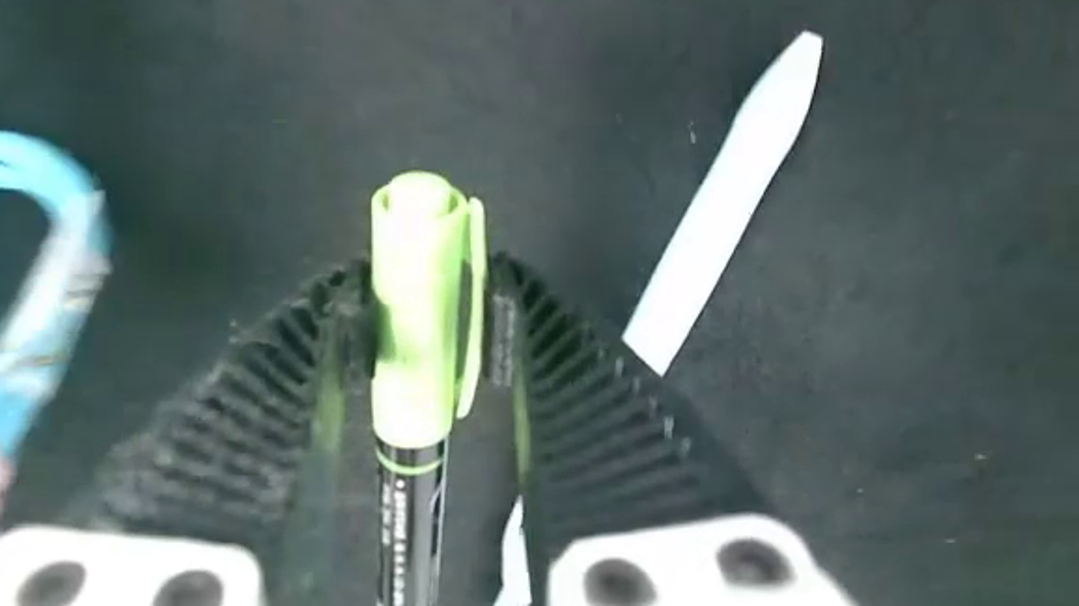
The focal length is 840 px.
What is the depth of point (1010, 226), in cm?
17.2
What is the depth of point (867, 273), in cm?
17.6
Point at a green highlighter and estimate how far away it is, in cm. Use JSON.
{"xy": [430, 230], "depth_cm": 11.3}
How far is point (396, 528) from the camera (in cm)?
13.8
